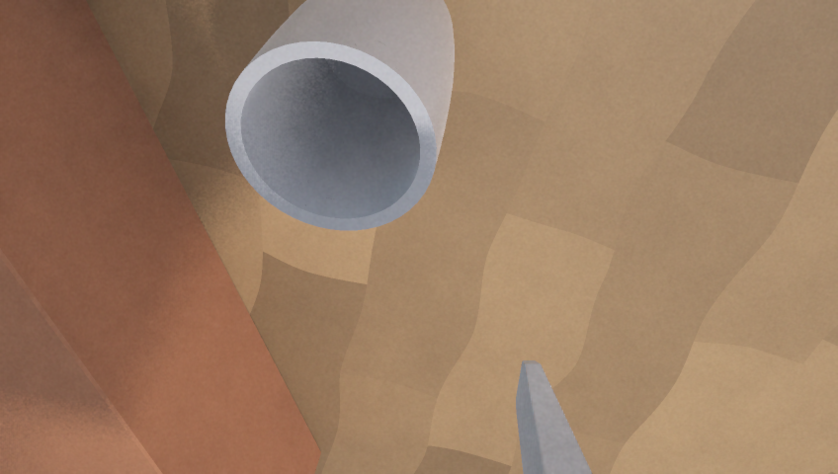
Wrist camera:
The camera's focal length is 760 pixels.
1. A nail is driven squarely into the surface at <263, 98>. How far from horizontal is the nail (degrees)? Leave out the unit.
1
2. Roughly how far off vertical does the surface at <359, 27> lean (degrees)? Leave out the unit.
1
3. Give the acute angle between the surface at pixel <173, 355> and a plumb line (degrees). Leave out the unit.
0
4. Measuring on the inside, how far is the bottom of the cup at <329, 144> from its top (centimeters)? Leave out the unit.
5.5
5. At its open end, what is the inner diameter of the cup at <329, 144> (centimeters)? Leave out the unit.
4.0
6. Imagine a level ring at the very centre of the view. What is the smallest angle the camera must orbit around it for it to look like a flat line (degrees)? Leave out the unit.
51
